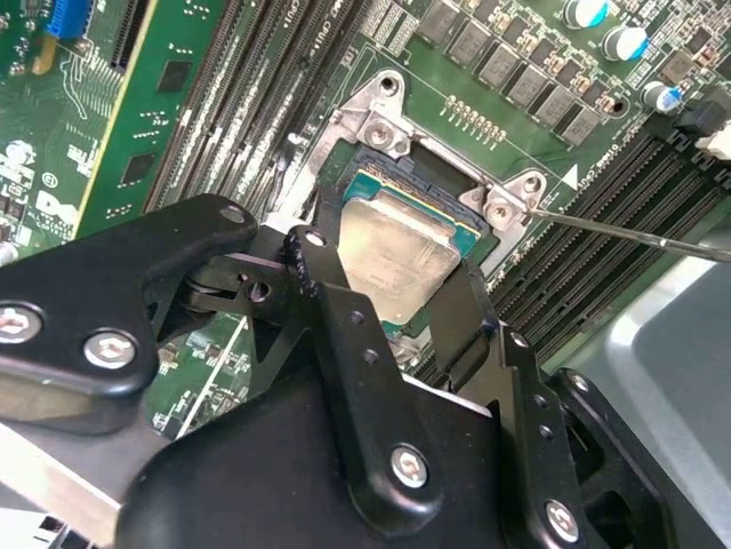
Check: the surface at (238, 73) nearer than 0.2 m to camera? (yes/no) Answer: Yes.
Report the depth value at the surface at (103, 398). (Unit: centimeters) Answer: 6
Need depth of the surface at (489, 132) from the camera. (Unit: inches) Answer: 6
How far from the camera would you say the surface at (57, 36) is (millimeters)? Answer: 123
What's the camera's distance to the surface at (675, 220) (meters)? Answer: 0.15
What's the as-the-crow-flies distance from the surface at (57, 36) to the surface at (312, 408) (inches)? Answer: 5
